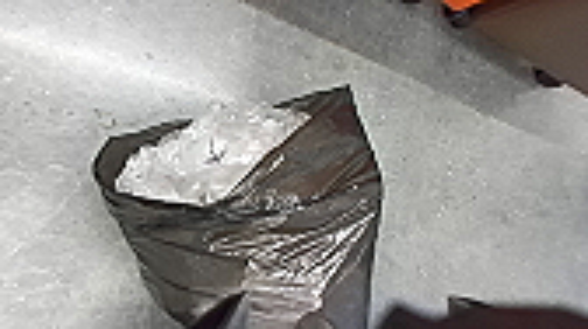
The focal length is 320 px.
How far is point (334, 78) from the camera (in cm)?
61.0
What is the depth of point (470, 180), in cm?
83.6
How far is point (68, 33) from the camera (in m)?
0.409
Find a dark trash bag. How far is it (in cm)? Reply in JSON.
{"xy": [257, 260], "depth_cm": 29.5}
